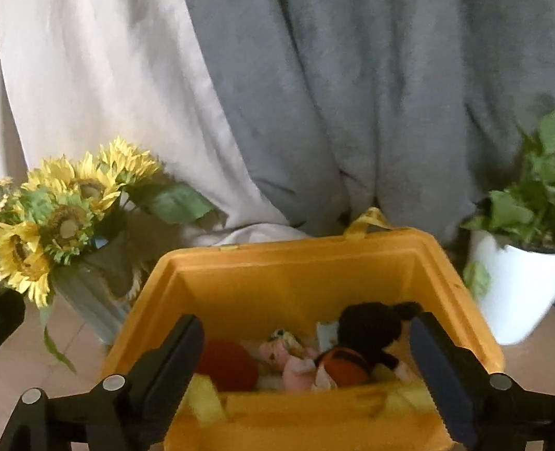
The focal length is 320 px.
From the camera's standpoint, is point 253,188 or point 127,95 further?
point 253,188

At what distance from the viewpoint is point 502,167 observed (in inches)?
14.40

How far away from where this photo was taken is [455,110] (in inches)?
12.02

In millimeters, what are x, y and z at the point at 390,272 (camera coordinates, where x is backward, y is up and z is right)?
(-325, -50, 120)

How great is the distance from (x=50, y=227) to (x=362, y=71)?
39.0 cm

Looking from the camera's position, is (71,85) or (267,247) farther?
(71,85)

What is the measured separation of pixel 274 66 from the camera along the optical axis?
0.33 meters

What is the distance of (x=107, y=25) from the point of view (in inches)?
12.58

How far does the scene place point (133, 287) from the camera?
39.1 centimetres

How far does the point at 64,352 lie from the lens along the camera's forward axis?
399mm

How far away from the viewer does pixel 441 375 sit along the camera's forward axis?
0.08m

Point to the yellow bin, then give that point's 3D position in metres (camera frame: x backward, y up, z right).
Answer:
(301, 433), at (-0.203, -0.155, 0.015)

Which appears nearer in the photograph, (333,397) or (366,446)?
(333,397)

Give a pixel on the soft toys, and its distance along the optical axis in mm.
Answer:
(301, 361), 294 mm

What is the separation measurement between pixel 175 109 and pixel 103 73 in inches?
5.42

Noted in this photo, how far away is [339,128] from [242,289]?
0.745 feet

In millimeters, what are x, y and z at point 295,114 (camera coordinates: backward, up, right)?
(-365, 132, 19)

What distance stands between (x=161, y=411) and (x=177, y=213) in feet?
1.18

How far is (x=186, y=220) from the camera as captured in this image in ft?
1.37
